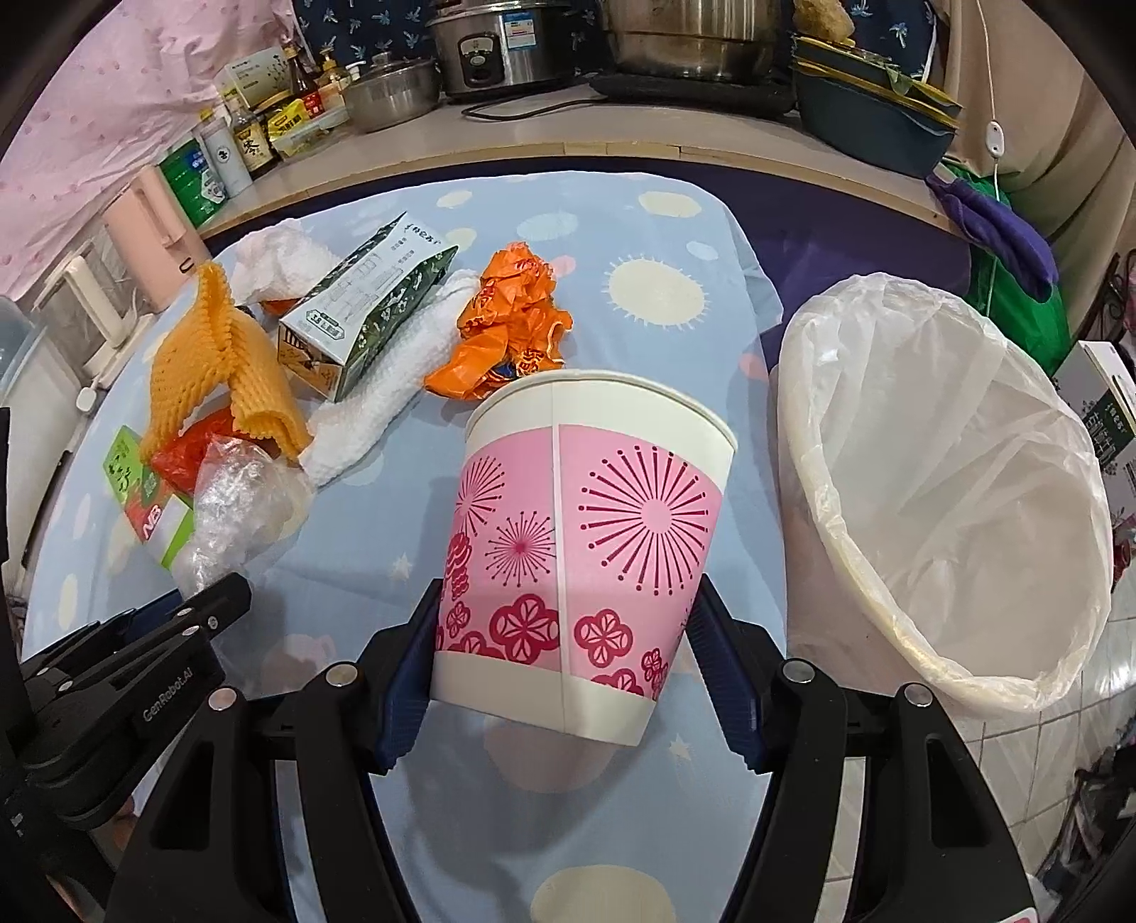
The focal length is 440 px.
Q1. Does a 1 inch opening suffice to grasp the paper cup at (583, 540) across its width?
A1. no

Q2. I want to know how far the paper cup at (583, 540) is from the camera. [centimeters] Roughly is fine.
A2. 9

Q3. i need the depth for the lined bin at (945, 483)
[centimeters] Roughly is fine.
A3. 26

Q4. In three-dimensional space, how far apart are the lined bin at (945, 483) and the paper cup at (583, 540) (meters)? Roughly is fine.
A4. 0.35

